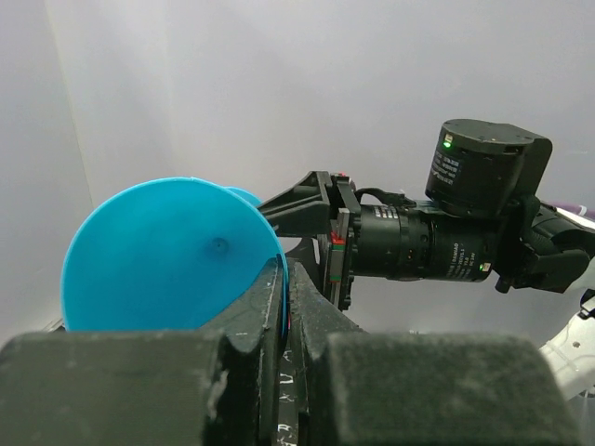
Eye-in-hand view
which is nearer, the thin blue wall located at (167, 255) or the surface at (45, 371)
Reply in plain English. Of the thin blue wall located at (167, 255) and the surface at (45, 371), the camera is closer to the surface at (45, 371).
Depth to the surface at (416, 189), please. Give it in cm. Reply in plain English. In camera coordinates, the surface at (416, 189) has a depth of 60.1 centimetres.
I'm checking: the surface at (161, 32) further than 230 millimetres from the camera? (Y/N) Y.
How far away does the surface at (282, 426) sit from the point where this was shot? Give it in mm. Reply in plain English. The estimated depth of the surface at (282, 426) from the camera is 570 millimetres.
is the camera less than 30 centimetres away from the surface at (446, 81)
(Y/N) N.
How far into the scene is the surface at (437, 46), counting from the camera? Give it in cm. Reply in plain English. The distance between the lens and the surface at (437, 46) is 49.6 centimetres.
